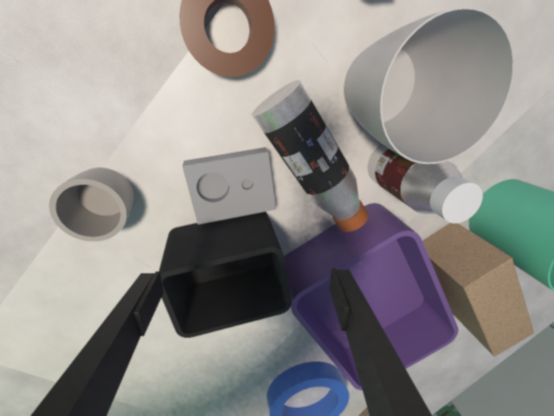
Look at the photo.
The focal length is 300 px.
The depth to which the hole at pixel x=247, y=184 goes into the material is 0.4cm.
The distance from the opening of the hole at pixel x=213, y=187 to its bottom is 0.8cm.
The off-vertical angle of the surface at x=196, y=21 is 90 deg.
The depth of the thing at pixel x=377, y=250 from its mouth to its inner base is 5.3cm.
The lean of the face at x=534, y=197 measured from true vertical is 1 deg.
